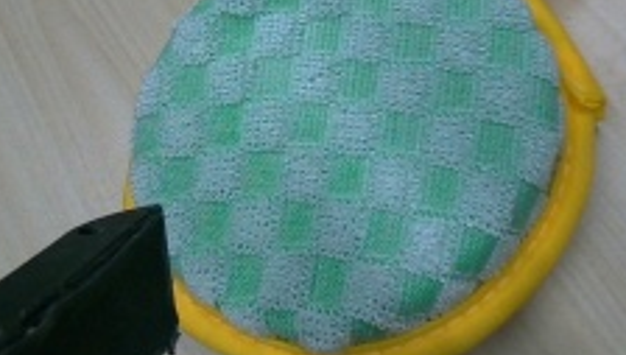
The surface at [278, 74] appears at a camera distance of 5.9 inches.
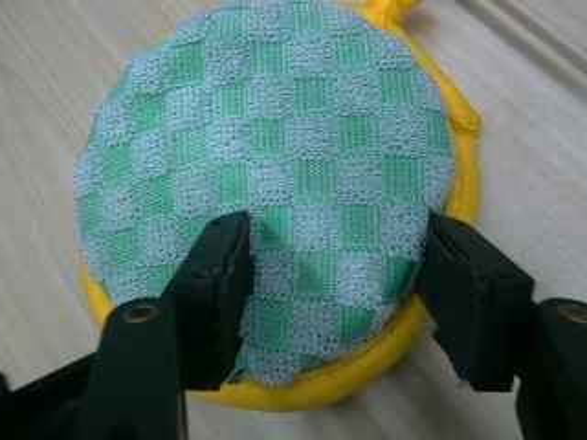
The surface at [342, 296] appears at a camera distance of 3.8 inches.
